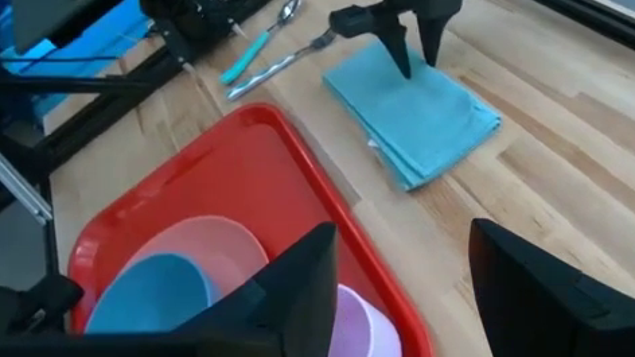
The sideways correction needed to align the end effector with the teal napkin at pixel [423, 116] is 6 cm right.
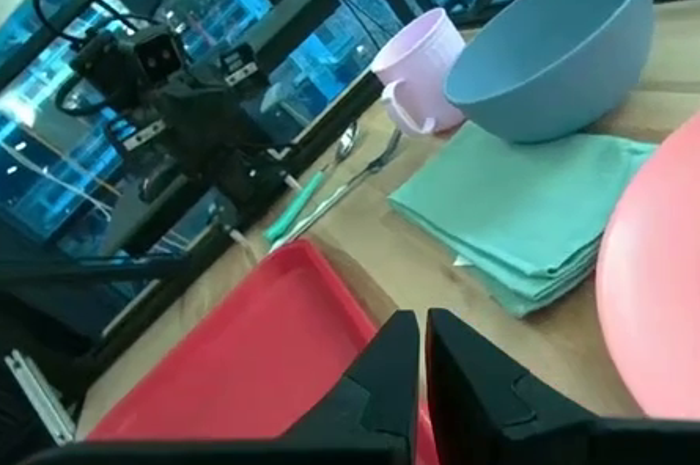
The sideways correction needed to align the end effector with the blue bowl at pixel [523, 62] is 11 cm right.
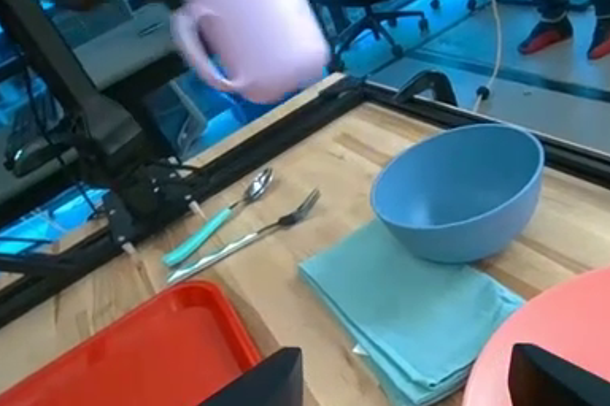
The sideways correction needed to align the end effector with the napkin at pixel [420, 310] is 4 cm right.
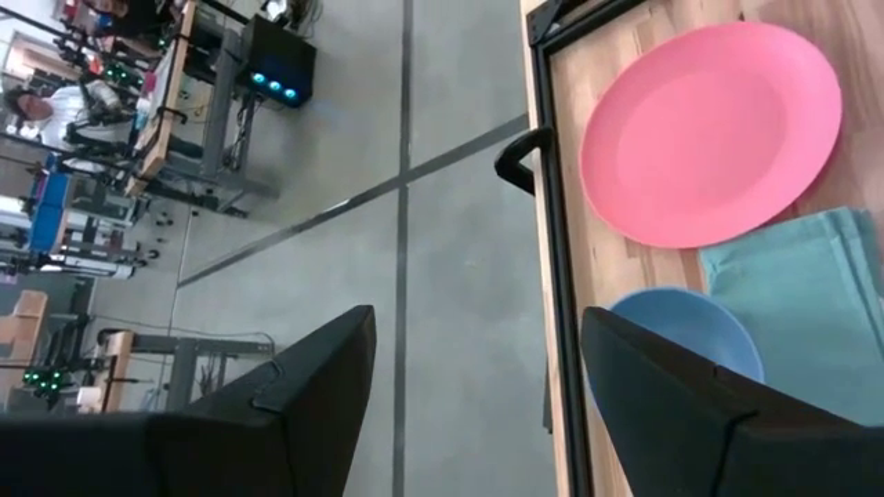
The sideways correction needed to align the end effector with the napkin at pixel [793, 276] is 30 cm right.
